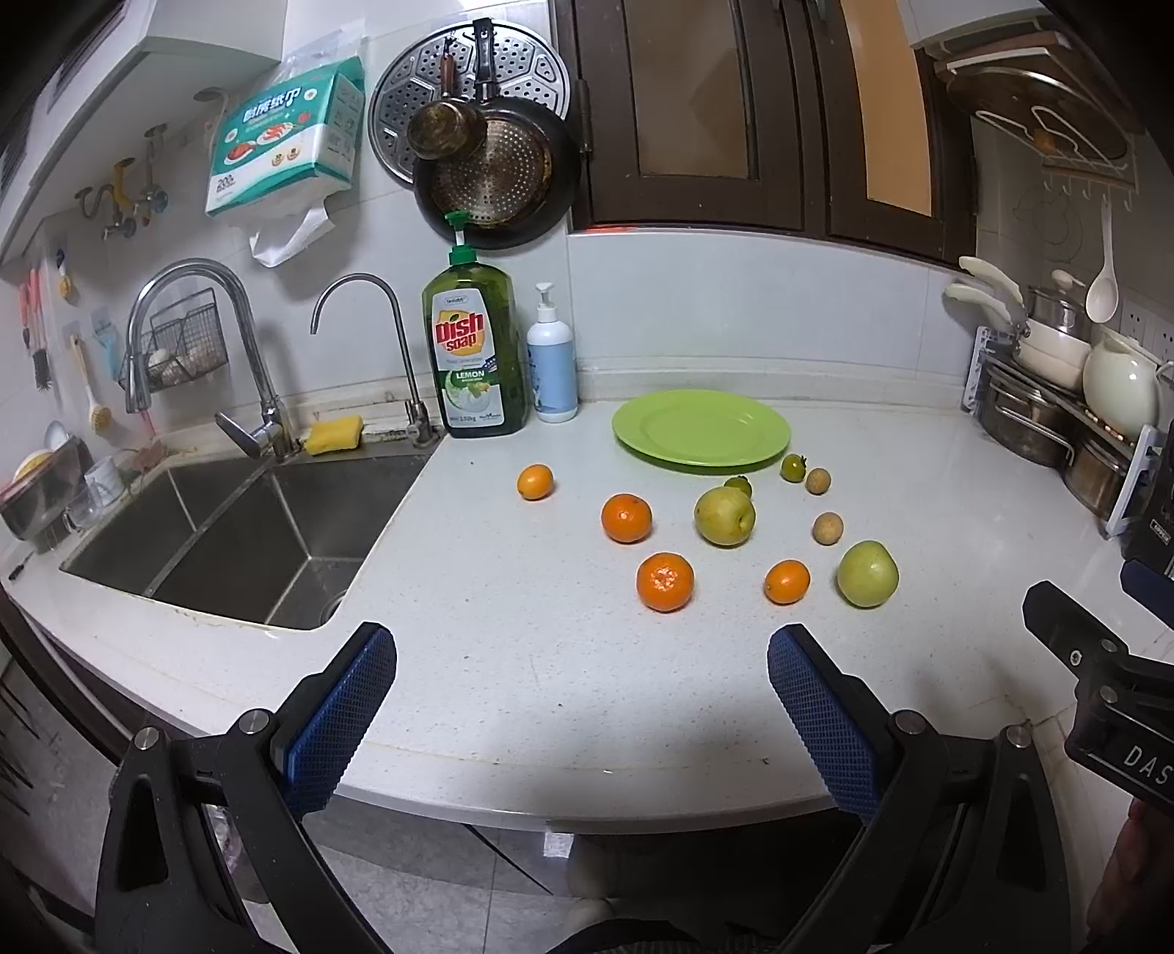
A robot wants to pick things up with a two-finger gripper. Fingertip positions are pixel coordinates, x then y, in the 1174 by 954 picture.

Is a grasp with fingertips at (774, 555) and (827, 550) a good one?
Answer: No

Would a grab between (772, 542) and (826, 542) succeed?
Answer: No

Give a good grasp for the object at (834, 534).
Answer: [[812, 514], [839, 560]]

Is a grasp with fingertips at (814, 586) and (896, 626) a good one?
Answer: No

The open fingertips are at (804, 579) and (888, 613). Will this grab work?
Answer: No

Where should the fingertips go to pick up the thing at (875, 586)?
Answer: [[825, 567], [903, 602]]

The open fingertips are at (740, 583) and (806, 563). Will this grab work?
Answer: No

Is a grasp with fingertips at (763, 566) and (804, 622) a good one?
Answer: Yes

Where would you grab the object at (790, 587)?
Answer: [[748, 602], [816, 580]]

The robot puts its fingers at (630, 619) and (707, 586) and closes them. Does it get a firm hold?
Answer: Yes

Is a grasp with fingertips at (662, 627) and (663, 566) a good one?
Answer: Yes

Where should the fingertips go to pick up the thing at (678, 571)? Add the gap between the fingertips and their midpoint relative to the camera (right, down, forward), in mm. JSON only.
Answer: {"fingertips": [[610, 597], [715, 585]], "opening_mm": 79, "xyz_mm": [60, 68, 323]}

